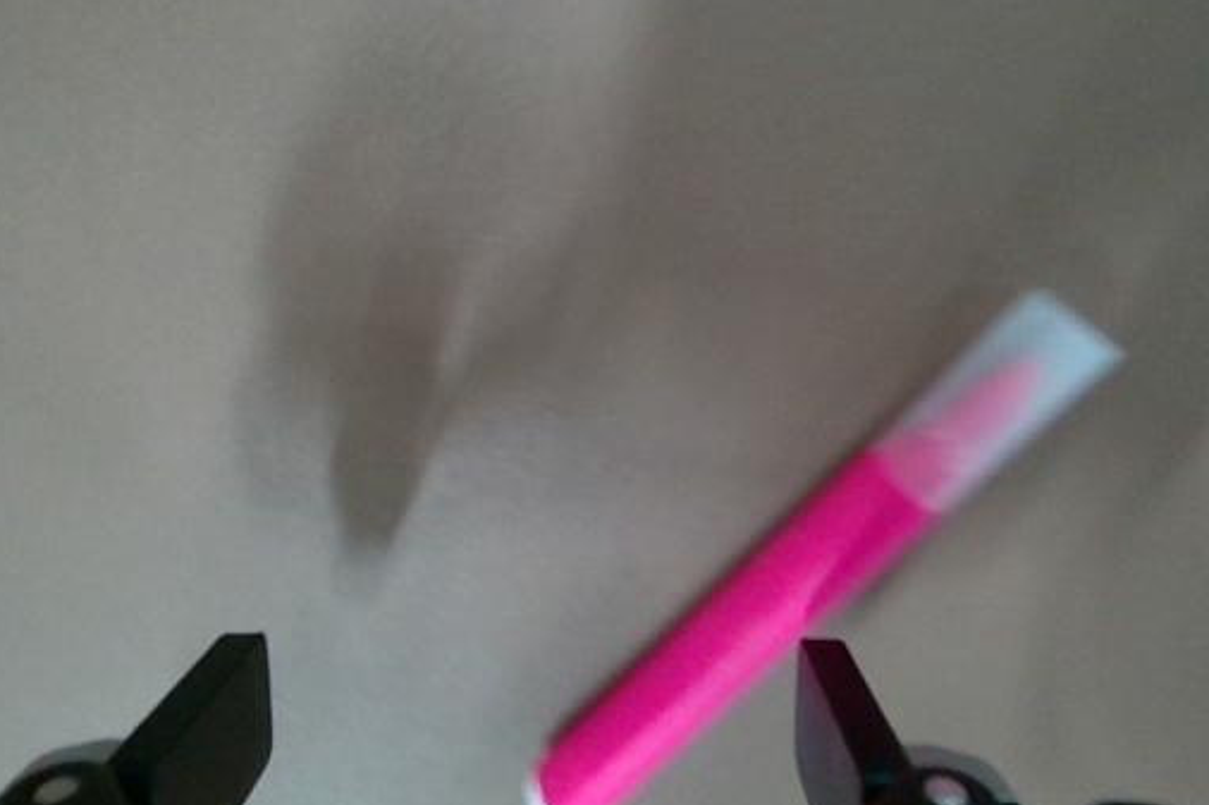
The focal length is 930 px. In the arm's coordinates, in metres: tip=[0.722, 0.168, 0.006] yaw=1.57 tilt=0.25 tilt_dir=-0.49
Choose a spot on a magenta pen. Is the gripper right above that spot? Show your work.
Magenta pen: at (1040, 354)
Going straight down, the gripper lands at: (548, 642)
Error right in the picture ≈ 0.080 m
Error up in the picture ≈ 0.058 m
Picture right, in the arm's axes = (cos(yaw), sin(yaw)) = (cos(1.57), sin(1.57)) = (0.001, 1.000)
Picture up, in the arm's axes = (-sin(yaw), cos(yaw)) = (-1.000, 0.001)
Move = error right × picture right + error up × picture up = 0.080 × (0.001, 1.000) + 0.058 × (-1.000, 0.001) = (-0.058, 0.080) m
Target = tip + move = (0.722, 0.168) + (-0.058, 0.080) = (0.664, 0.248) m
Distance to move = √((-0.058)² + 0.080²) = 0.099 m
Lined up (within 0.02 m)? 0.099 ≥ 0.02, so no
